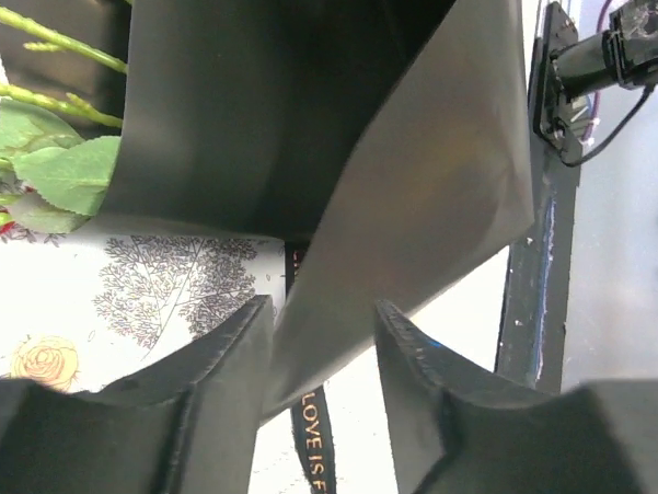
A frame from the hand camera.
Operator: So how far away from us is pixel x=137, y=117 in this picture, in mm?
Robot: Roughly 162 mm from the viewpoint.
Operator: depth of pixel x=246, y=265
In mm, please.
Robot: I'd estimate 255 mm.
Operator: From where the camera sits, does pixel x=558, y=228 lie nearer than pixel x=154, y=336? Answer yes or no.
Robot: No.
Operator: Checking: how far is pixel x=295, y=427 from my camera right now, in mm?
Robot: Maybe 263 mm.
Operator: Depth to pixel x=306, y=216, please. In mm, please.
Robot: Looks like 233 mm.
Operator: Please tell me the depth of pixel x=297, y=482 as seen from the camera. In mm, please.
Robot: I'd estimate 260 mm.
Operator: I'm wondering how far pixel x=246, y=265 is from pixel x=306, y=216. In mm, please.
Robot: 51 mm
